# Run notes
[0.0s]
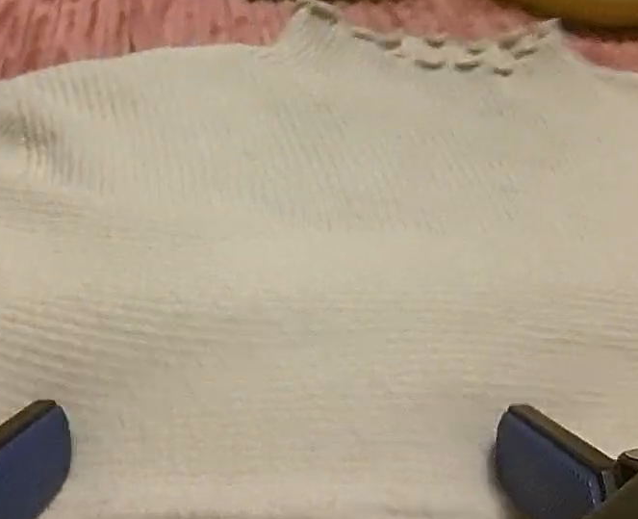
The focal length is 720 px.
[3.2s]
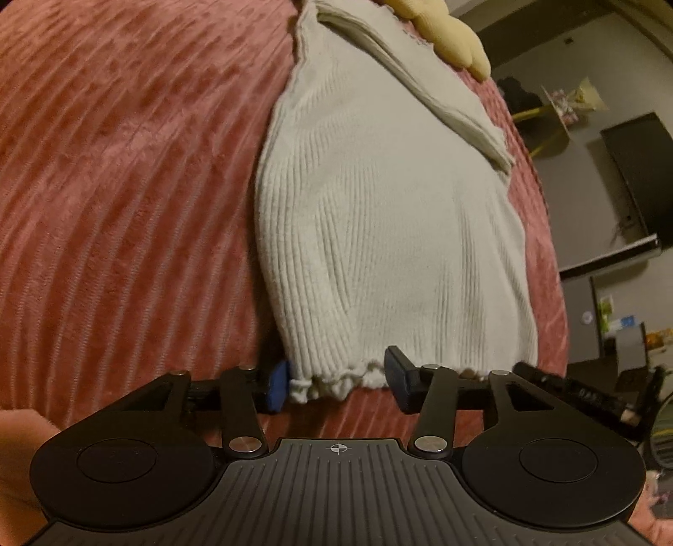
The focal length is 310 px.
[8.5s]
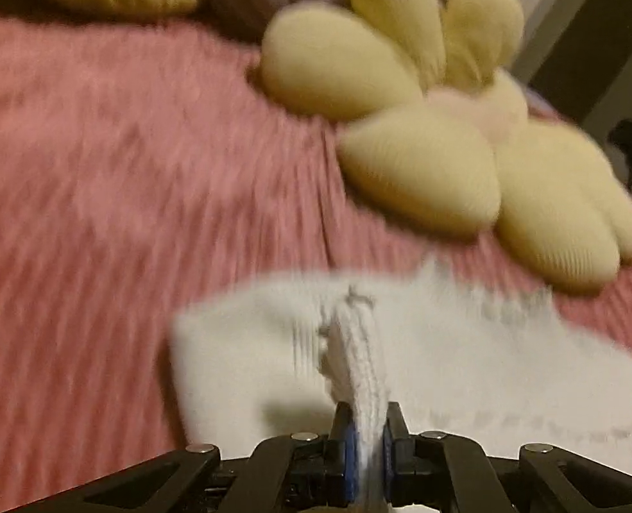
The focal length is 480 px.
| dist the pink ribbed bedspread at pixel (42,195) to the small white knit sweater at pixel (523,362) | 33.3 centimeters |
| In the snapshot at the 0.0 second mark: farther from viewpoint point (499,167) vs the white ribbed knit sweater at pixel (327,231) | point (499,167) |
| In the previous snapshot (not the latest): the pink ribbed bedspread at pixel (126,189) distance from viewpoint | 11.3 centimeters |
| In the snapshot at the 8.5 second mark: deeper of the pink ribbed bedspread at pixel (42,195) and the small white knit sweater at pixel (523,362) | the small white knit sweater |
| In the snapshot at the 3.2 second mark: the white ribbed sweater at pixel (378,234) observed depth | 19.3 centimeters |
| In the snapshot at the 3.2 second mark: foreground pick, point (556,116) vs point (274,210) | point (274,210) |
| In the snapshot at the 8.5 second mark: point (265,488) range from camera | 7.8 centimeters |
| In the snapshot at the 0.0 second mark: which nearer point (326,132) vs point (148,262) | point (148,262) |
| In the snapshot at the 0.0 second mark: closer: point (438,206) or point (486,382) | point (486,382) |
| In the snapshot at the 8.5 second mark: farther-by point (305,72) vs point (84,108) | 9.5 centimeters |
